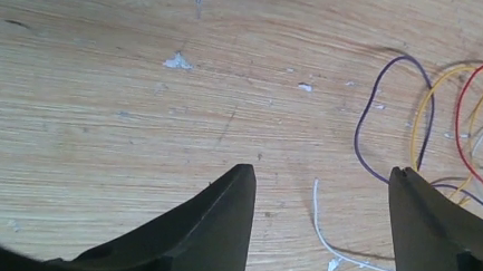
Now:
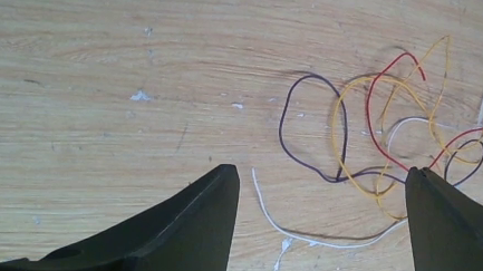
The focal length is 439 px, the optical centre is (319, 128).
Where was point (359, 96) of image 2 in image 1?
[452, 89]
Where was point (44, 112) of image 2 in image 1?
[35, 72]
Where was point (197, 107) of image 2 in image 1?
[253, 85]
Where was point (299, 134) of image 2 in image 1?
[373, 131]
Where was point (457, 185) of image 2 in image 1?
out of view
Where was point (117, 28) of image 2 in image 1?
out of view
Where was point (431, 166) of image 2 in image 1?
out of view
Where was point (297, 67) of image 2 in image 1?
[387, 42]
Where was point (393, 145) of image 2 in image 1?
[476, 153]
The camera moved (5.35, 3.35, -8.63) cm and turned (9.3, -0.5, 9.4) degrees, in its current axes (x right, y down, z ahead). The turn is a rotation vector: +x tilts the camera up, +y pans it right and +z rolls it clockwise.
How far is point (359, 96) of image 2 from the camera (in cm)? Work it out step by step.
Same point in image 1: (452, 89)
Lens distortion: small
Corrected for the turn = (452, 89) rotated by (-9.3, 0.5, -9.4) degrees = (453, 139)
Disparity in x = 453 - 359 = 94 px
Pixels from centre = 453 - 319 = 134 px
Depth = (focal length · move right - pixels from centre · move ahead) / disparity = (439 · 5.35 - 134 · (-8.63)) / 94 = (2348.65 - (-1156.42)) / 94 = 3505.07 / 94 = 37.3 cm
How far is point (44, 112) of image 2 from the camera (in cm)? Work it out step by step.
Same point in image 1: (35, 72)
Lens distortion: small
Corrected for the turn = (35, 72) rotated by (-9.3, 0.5, -9.4) degrees = (41, 190)
Disparity in y = 190 - 112 = 78 px
Pixels from centre = 190 - 128 = 62 px
Depth = (focal length · move down - pixels from centre · move ahead) / disparity = (439 · 3.35 - 62 · (-8.63)) / 78 = (1470.65 - (-535.06)) / 78 = 2005.71 / 78 = 25.7 cm
